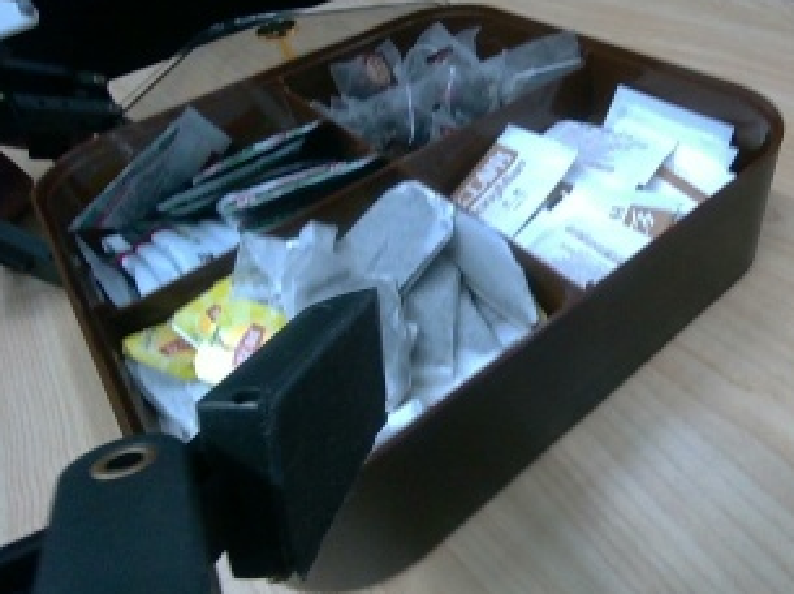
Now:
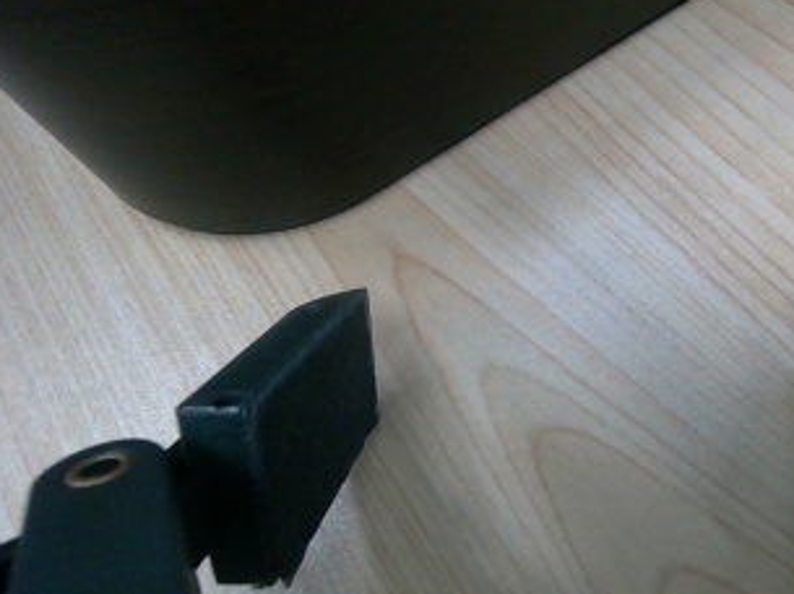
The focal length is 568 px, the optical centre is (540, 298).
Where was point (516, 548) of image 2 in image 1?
out of view
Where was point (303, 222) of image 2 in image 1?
[380, 578]
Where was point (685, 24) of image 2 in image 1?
[635, 391]
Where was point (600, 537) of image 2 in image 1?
out of view
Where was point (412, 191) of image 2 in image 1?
[451, 549]
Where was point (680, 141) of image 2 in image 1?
[632, 495]
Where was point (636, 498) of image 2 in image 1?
out of view
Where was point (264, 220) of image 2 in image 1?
[355, 585]
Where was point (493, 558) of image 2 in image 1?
out of view
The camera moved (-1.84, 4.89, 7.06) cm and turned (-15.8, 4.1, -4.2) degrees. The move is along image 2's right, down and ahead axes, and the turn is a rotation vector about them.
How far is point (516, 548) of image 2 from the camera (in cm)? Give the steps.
Match in image 1: out of view, so can't triangulate
Depth by eye: about 9.0 cm
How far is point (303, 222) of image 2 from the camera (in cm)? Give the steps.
Match in image 1: (380, 578)
Lens distortion: small
With the camera's turn undone = (380, 578) rotated by (15.8, -4.1, 4.2) degrees = (338, 394)
Shift in y = 394 - 222 = 172 px
Pixels from centre = 394 - 298 = 96 px
Depth = (focal length * move down - pixels from centre * move ahead) / shift = (568 * 4.89 - 96 * 7.06) / 172 = (2777.52 - 677.76) / 172 = 2099.76 / 172 = 12.2 cm
